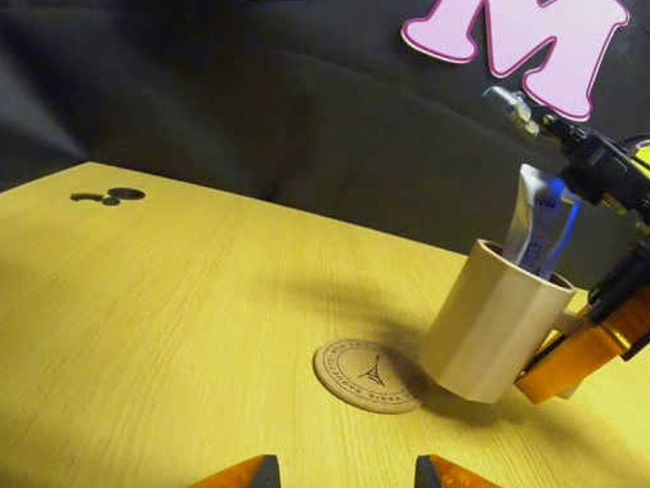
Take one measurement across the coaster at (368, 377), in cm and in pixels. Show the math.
Actual span ≈ 8.8 cm
Opposite edges: (315, 352), (417, 398)
Span in the image = √((417 − 315)² + (398 − 352)²) = 112 px
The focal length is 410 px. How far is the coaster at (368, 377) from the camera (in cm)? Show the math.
Depth = focal length × actual span ÷ span in the image = 410 × 8.8 ÷ 112 = 32.2 cm
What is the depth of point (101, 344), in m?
0.23
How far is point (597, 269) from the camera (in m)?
0.78
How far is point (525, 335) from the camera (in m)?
0.25
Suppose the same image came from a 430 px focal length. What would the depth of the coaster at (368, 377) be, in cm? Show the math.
Depth = focal length × actual span ÷ span in the image = 430 × 8.8 ÷ 112 = 33.8 cm
